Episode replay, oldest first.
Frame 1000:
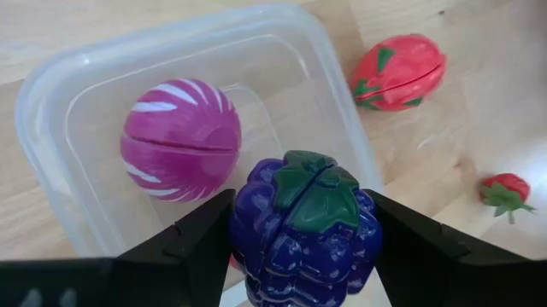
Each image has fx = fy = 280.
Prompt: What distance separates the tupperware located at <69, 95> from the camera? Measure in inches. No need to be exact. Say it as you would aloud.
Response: five inches

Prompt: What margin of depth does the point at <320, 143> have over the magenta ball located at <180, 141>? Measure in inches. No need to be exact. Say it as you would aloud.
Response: three inches

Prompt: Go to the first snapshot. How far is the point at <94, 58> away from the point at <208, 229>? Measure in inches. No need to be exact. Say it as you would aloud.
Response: five inches

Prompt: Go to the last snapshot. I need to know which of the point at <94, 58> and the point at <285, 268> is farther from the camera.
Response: the point at <94, 58>

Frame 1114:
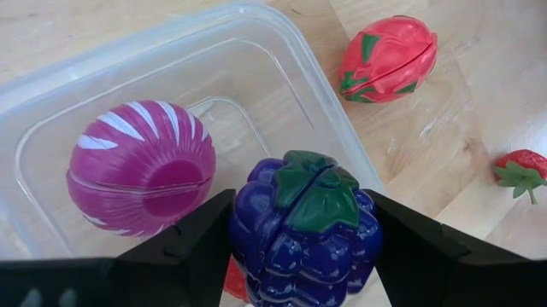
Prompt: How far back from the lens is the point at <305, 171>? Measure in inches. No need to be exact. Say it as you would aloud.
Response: three inches

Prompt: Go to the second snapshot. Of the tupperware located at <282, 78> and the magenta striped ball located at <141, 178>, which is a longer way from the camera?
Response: the tupperware

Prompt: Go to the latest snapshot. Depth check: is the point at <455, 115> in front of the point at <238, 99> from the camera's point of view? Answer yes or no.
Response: no

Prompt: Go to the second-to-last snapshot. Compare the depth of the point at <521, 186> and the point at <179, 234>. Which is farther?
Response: the point at <521, 186>

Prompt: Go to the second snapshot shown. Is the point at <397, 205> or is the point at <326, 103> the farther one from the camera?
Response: the point at <326, 103>

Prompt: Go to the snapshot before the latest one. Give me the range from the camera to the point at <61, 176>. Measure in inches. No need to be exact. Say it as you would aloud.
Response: five inches

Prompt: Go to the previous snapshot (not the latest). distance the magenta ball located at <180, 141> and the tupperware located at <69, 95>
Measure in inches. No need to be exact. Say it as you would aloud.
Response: three inches

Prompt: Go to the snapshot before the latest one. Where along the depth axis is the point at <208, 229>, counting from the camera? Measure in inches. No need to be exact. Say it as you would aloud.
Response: three inches

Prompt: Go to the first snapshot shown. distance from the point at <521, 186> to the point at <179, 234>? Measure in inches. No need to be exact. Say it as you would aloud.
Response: eleven inches

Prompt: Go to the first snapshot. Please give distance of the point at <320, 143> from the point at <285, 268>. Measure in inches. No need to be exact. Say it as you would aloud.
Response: five inches

